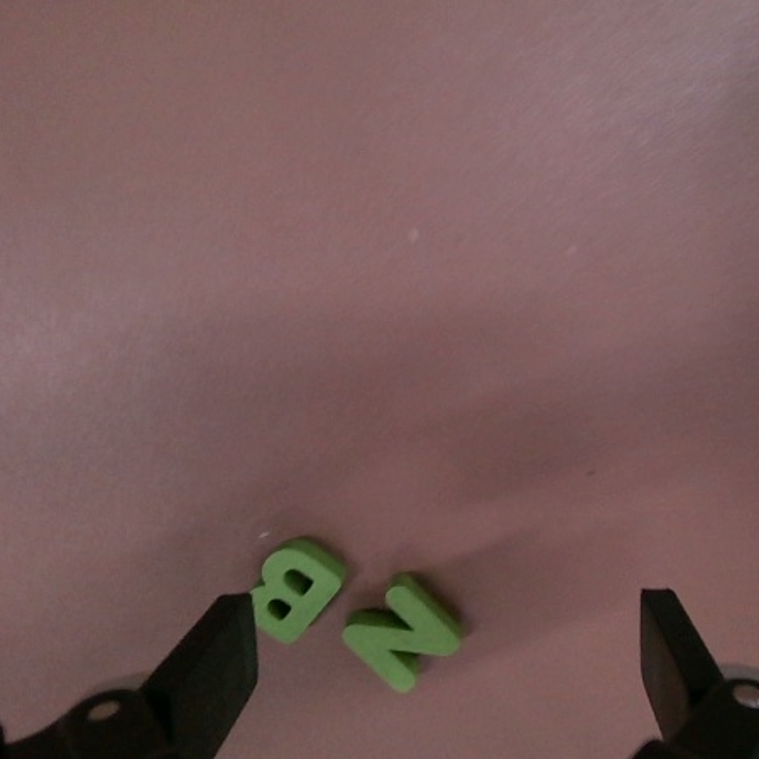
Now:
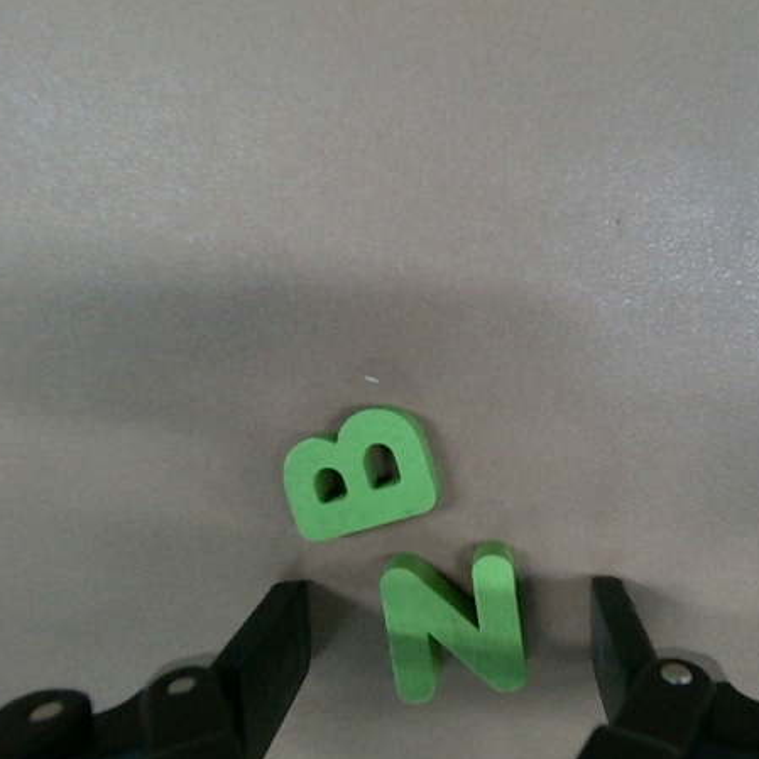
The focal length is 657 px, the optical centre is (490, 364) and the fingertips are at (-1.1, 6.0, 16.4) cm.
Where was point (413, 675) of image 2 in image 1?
[396, 676]
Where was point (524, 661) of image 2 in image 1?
[454, 627]
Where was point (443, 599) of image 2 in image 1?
[383, 626]
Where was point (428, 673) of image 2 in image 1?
[403, 670]
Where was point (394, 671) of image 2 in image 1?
[385, 680]
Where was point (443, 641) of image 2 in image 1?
[399, 648]
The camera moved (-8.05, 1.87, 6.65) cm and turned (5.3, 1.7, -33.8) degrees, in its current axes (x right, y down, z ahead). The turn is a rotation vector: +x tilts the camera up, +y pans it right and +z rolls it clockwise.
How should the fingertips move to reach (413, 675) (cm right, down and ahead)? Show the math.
In image 1: (396, 676)
Lens distortion: small
Corrected for the turn = (396, 676) rotated by (-5.3, -1.7, 33.8) degrees = (188, 635)
Disparity in x = 188 - 413 = -225 px
Pixels from centre = 188 - 490 = -302 px
Depth = (focal length · move right - pixels from centre · move ahead) / disparity = (657 · (-8.05) - (-302) · 6.65) / (-225) = (-5288.85 - (-2008.3)) / (-225) = -3280.55 / (-225) = 14.6 cm
Right of the camera = (x - centre x) · depth / focal length = (413 - 490) · 14.6 / 657 = -1.7 cm
Down from the camera = (y - centre y) · depth / focal length = (675 - 364) · 14.6 / 657 = 6.9 cm
From the fingertips = (right, down, depth) - fingertips = (-1.7, 6.9, 14.6) - (-1.1, 6.0, 16.4) = (-0.6, 0.9, -1.8) cm
Between the fingers? yes
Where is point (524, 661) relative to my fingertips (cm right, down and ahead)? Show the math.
In image 1: (454, 627)
Lens distortion: small
Corrected for the turn = (454, 627) rotated by (-5.3, -1.7, 33.8) degrees = (269, 624)
Disparity in x = 269 - 524 = -255 px
Pixels from centre = 269 - 490 = -221 px
Depth = (focal length · move right - pixels from centre · move ahead) / disparity = (657 · (-8.05) - (-221) · 6.65) / (-255) = (-5288.85 - (-1469.65)) / (-255) = -3819.2 / (-255) = 15.0 cm
Right of the camera = (x - centre x) · depth / focal length = (524 - 490) · 15.0 / 657 = 0.8 cm
Down from the camera = (y - centre y) · depth / focal length = (661 - 364) · 15.0 / 657 = 6.8 cm
From the fingertips = (right, down, depth) - fingertips = (0.8, 6.8, 15.0) - (-1.1, 6.0, 16.4) = (1.9, 0.8, -1.4) cm
Between the fingers? yes
